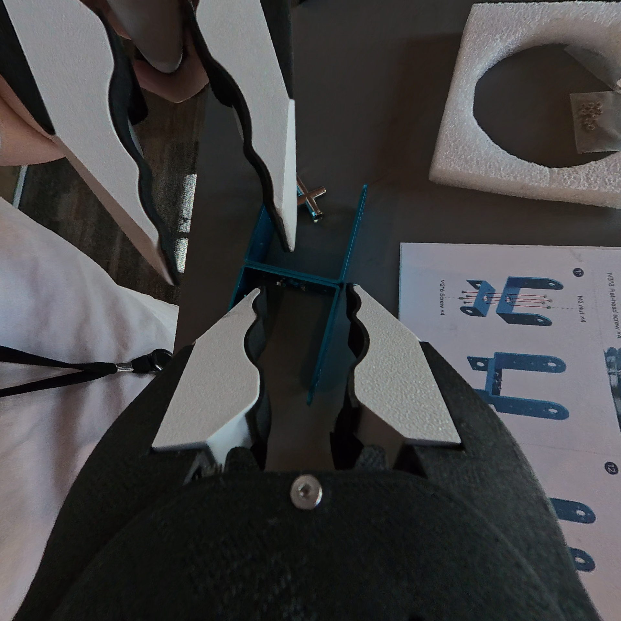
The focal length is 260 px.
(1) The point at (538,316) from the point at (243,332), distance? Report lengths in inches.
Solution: 6.1 inches
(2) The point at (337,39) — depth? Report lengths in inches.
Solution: 7.5 inches
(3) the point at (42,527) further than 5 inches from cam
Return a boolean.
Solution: true
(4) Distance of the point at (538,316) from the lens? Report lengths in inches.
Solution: 5.6 inches
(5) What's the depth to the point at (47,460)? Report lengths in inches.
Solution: 7.3 inches
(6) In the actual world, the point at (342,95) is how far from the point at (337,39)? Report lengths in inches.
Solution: 1.9 inches
